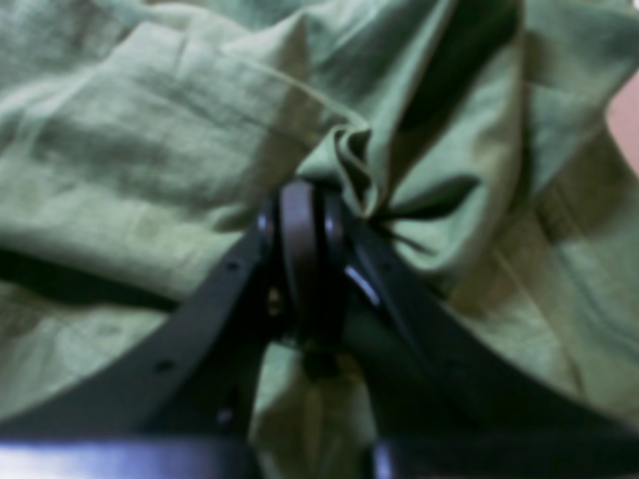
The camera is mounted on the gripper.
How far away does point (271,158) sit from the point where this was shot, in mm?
About 116 mm
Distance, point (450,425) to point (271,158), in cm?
About 8.9 cm
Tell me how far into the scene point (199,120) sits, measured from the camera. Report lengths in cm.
About 11.7 cm
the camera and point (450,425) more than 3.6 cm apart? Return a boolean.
True
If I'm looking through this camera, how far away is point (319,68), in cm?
About 11.5 cm
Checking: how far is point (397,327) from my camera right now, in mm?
About 67 mm
